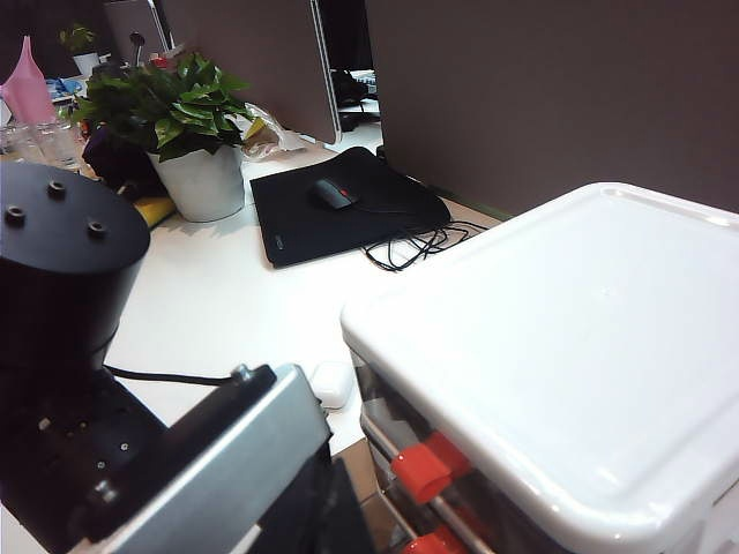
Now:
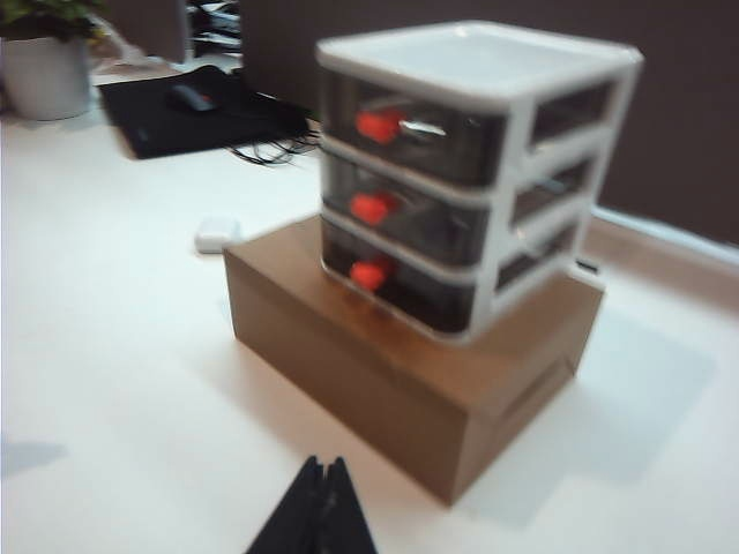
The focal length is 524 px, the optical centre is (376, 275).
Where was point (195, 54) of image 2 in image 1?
[349, 130]
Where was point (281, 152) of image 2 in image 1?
[416, 253]
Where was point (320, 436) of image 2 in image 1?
out of view
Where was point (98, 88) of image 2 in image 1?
[250, 183]
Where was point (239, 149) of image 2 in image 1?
[372, 251]
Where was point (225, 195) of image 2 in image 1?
hidden
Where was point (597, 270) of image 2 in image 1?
out of view
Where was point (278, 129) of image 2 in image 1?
[416, 223]
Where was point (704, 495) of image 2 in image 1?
out of view
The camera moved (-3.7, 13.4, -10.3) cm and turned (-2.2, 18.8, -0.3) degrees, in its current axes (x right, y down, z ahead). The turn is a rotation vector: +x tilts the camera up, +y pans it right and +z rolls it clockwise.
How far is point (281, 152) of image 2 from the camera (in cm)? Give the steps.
Match in image 1: (416, 253)
Lens distortion: small
With the camera's turn undone = (416, 253) rotated by (2.2, -18.8, 0.3) degrees = (241, 231)
Shift in y = 231 - 152 = 79 px
Pixels from centre = 231 - 275 = -44 px
Depth = (focal length * move down - pixels from centre * move ahead) / shift = (524 * 13.4 - (-44) * (-10.3)) / 79 = (7021.6 - 453.2) / 79 = 6568.4 / 79 = 83.1 cm
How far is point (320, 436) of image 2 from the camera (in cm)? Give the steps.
Match in image 1: out of view, so can't triangulate
Depth ~ 37.1 cm
